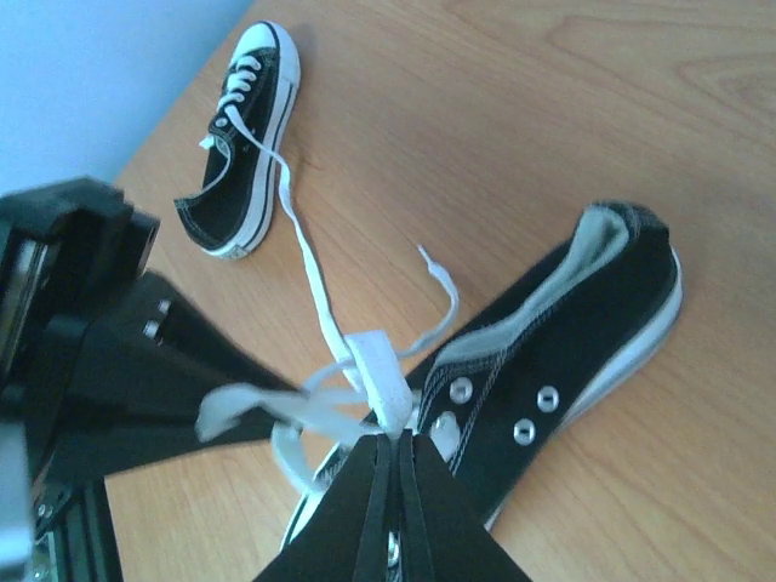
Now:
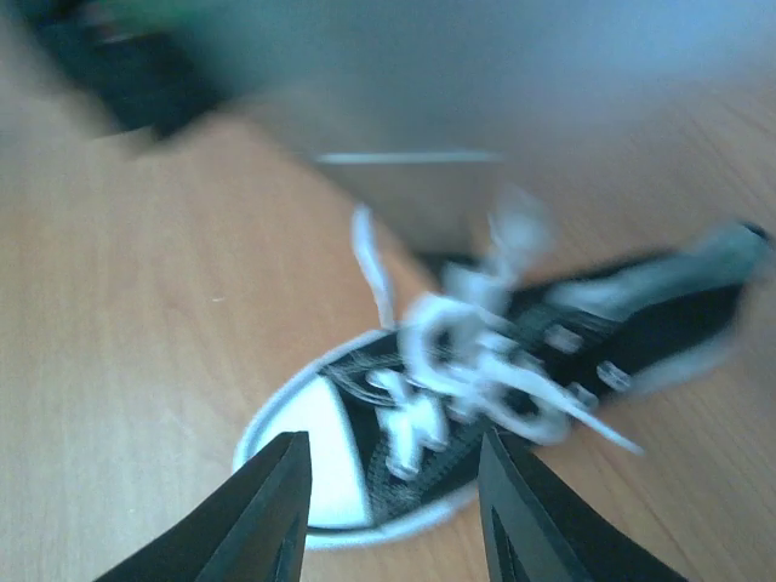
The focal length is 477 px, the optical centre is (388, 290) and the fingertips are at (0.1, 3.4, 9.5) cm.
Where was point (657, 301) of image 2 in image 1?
[545, 307]
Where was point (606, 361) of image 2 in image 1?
[545, 387]
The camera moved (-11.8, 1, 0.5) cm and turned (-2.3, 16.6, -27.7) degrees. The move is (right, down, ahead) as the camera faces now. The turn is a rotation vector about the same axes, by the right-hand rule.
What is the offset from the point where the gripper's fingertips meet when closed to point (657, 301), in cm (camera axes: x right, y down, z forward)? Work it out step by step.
In image 1: (545, 307)
Lens distortion: small
With the camera's turn undone = (545, 307) rotated by (2.3, -16.6, 27.7) degrees = (386, 324)
Parallax in x = 386 - 657 = -271 px
Pixels from centre = 386 - 388 = -2 px
Depth = (focal length * move right - pixels from centre * move ahead) / parallax = (477 * (-11.8) - (-2) * 0.5) / (-271) = (-5628.6 - (-1)) / (-271) = -5627.6 / (-271) = 20.8 cm
Right of the camera ~ 11.9 cm
Down from the camera ~ 0.5 cm
Offset = (right, down, depth) - fingertips = (11.9, 0.5, 20.8) - (0.1, 3.4, 9.5) = (11.8, -2.9, 11.3) cm
Between the fingers? no
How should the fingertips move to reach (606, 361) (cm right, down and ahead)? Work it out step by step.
In image 1: (545, 387)
Lens distortion: small
With the camera's turn undone = (545, 387) rotated by (2.3, -16.6, 27.7) degrees = (351, 392)
Parallax in x = 351 - 606 = -255 px
Pixels from centre = 351 - 388 = -37 px
Depth = (focal length * move right - pixels from centre * move ahead) / parallax = (477 * (-11.8) - (-37) * 0.5) / (-255) = (-5628.6 - (-18.5)) / (-255) = -5610.1 / (-255) = 22.0 cm
Right of the camera = (x - centre x) * depth / focal length = (606 - 388) * 22.0 / 477 = 10.1 cm
Down from the camera = (y - centre y) * depth / focal length = (361 - 290) * 22.0 / 477 = 3.3 cm
Offset = (right, down, depth) - fingertips = (10.1, 3.3, 22.0) - (0.1, 3.4, 9.5) = (10.0, -0.1, 12.5) cm
Between the fingers? no
